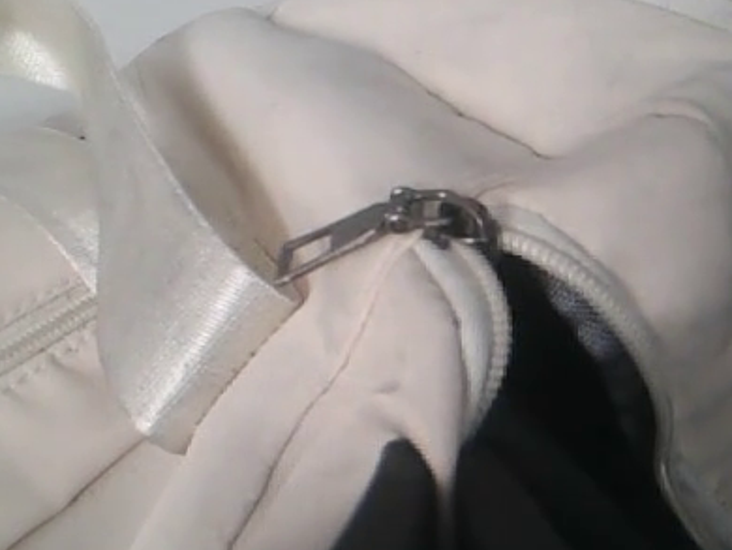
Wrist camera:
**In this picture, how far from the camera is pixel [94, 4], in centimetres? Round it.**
Roughly 41 centimetres.

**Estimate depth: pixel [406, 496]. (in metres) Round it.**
Depth: 0.10 metres.

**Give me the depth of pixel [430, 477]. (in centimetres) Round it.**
10 centimetres, roughly.

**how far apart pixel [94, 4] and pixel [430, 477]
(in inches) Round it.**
Approximately 14 inches.

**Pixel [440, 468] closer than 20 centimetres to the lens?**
Yep

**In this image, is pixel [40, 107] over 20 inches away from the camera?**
Nope

